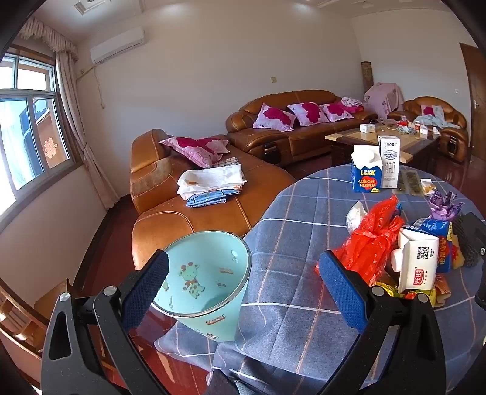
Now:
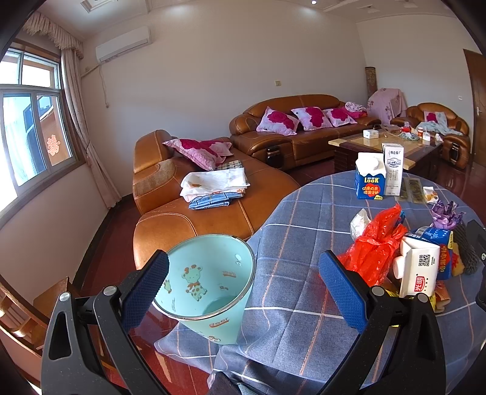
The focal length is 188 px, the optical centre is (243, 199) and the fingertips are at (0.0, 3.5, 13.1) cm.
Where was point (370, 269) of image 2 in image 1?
[366, 263]
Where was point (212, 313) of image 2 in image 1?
[208, 309]
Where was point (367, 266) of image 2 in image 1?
[364, 259]
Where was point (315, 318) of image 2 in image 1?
[311, 314]
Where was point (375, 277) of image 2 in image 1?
[372, 270]
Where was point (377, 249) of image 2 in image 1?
[373, 242]
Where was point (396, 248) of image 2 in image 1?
[393, 240]
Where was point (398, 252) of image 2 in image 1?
[396, 244]
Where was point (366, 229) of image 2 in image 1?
[362, 222]
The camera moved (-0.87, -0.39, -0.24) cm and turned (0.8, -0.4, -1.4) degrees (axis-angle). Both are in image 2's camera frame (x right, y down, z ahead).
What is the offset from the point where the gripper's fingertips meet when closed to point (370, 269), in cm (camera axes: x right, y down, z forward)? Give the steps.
Match in image 1: (366, 263)
Lens distortion: too large to triangulate
Estimated depth ~ 16.6 cm
Right of the camera ~ 14.4 cm
Down from the camera ~ 7.9 cm
Offset = (right, down, depth) - fingertips = (14.4, 7.9, 16.6) - (0.0, 3.5, 13.1) = (14.4, 4.4, 3.5) cm
Between the fingers? no
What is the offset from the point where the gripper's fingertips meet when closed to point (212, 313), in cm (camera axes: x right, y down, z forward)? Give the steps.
Match in image 1: (208, 309)
Lens distortion: too large to triangulate
Estimated depth ~ 24.4 cm
Right of the camera ~ -4.7 cm
Down from the camera ~ 17.1 cm
Offset = (right, down, depth) - fingertips = (-4.7, 17.1, 24.4) - (0.0, 3.5, 13.1) = (-4.7, 13.6, 11.3) cm
Between the fingers? no
